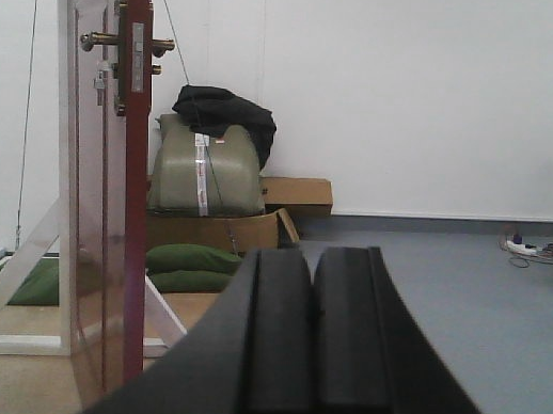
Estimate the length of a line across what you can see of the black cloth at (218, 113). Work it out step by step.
Real span ≈ 59.6 cm
Edges: (180, 93), (271, 142)
Span in the image = √((271 - 180)² + (142 - 93)²) = 103 px
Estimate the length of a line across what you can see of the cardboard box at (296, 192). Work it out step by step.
Real span ≈ 22.3 cm
Edges: (296, 178), (296, 216)
Span in the image = 216 - 178 = 38 px
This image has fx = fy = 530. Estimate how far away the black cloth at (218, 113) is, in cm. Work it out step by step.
Distance from the camera = focal length · real span / span in the image = 530 · 59.6 / 103 = 306.7 cm
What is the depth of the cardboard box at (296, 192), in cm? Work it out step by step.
Distance from the camera = focal length · real span / span in the image = 530 · 22.3 / 38 = 311.0 cm
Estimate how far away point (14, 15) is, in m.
2.883
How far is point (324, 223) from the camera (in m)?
3.451
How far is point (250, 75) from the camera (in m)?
3.277
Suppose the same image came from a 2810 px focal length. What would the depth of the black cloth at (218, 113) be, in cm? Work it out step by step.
Distance from the camera = focal length · real span / span in the image = 2810 · 59.6 / 103 = 1626.0 cm
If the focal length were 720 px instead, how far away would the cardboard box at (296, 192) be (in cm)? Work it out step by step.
Distance from the camera = focal length · real span / span in the image = 720 · 22.3 / 38 = 422.5 cm
